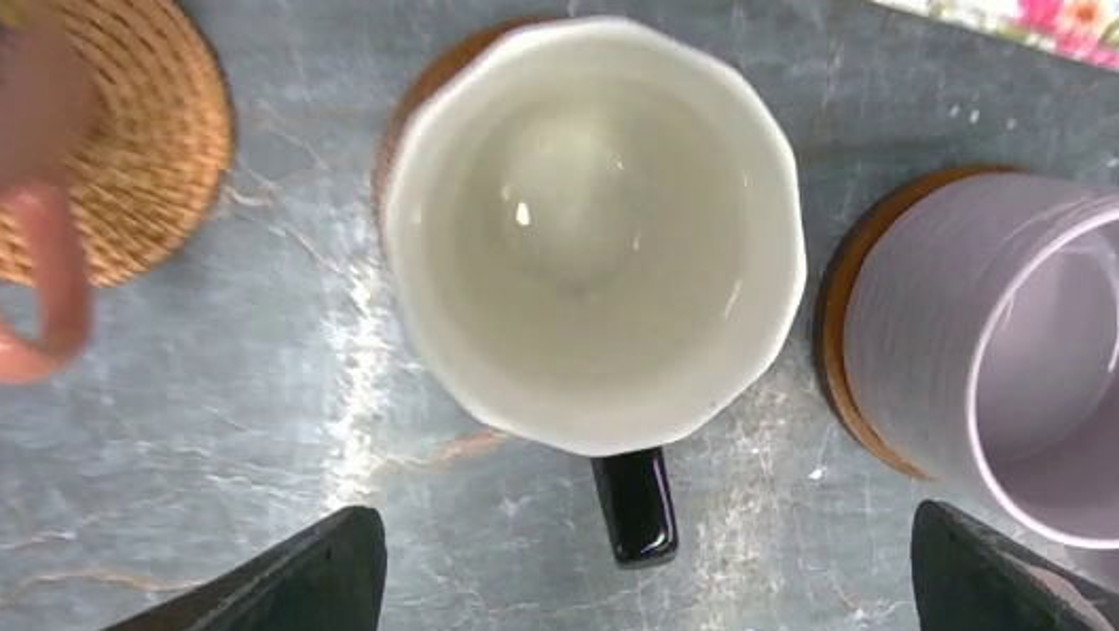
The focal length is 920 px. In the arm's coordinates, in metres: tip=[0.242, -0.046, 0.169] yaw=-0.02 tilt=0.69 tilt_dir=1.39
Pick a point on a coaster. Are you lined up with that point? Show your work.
Coaster: at (151, 157)
Going straight down, the gripper lands at: (619, 462)
Offset right in the image: about -0.125 m
Offset up in the image: about 0.069 m
Image right, in the arm's axes = (cos(yaw), sin(yaw)) = (cos(-0.02), sin(-0.02)) = (1.000, -0.020)
Image up, in the arm's axes = (-sin(yaw), cos(yaw)) = (0.020, 1.000)
Move = offset right * image right + offset up * image up = -0.125 * (1.000, -0.020) + 0.069 * (0.020, 1.000) = (-0.124, 0.072) m
New position = tip + move = (0.242, -0.046) + (-0.124, 0.072) = (0.118, 0.026) m
Length of the move = sqrt((-0.124)^2 + 0.072^2) = 0.143 m
Lined up (within 0.02 m)? 0.143 >= 0.02, so no
